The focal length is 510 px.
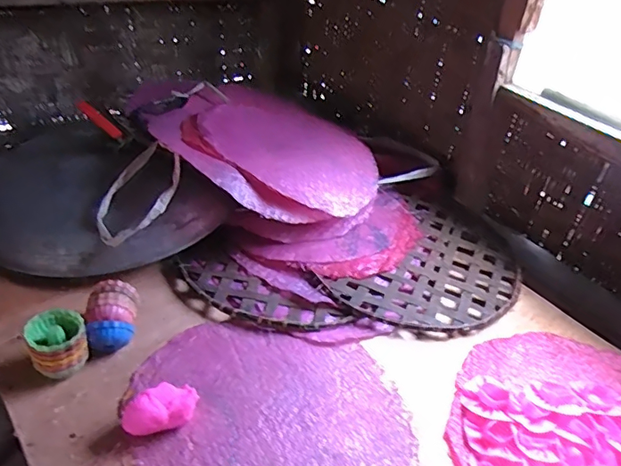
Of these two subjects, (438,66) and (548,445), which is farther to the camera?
(438,66)

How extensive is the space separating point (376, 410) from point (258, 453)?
0.523 ft

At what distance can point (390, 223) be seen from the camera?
0.939 meters

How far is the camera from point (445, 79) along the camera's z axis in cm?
108.0

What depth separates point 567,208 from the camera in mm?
949

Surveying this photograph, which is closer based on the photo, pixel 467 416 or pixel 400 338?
pixel 467 416

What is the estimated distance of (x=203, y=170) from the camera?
0.752 metres

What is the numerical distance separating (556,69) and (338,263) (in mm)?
500

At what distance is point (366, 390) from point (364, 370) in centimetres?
3.1

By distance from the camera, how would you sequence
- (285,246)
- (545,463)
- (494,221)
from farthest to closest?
(494,221) > (285,246) > (545,463)

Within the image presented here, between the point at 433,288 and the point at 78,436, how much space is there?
534mm

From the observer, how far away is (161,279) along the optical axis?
803 mm

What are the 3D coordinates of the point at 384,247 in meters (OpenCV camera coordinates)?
(0.128, 0.026, 0.881)

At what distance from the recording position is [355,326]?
0.747m

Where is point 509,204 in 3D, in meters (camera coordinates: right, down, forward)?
(0.415, -0.058, 1.055)

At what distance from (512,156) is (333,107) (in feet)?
1.982

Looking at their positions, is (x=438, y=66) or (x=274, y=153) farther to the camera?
(x=438, y=66)

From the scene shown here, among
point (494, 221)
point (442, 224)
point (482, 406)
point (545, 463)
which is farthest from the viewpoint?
point (494, 221)

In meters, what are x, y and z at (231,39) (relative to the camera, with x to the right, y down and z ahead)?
(-0.221, -0.544, 1.479)

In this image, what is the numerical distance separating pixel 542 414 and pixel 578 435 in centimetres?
4.7

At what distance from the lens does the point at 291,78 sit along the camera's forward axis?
1.518 metres

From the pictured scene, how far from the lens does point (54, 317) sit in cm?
63.4

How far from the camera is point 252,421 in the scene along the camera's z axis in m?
0.613
